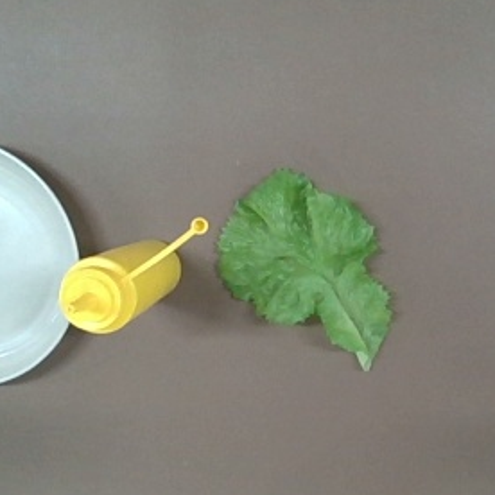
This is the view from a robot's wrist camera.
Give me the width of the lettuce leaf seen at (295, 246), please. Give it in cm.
14.0 centimetres
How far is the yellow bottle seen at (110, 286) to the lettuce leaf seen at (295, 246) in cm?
17.3 centimetres
